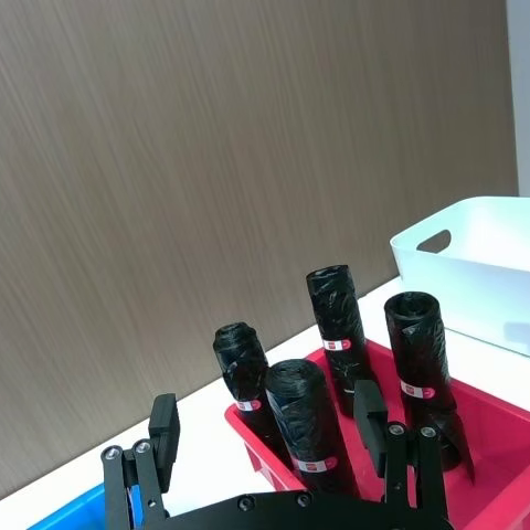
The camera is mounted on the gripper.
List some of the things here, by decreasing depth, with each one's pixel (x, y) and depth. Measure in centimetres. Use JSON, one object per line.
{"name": "black plastic bag roll", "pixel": [331, 290], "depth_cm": 43.3}
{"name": "black plastic bag roll", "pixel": [241, 357], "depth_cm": 38.7}
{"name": "black plastic bag roll", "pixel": [415, 327], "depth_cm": 32.8}
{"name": "black plastic bag roll", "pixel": [298, 396], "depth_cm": 29.5}

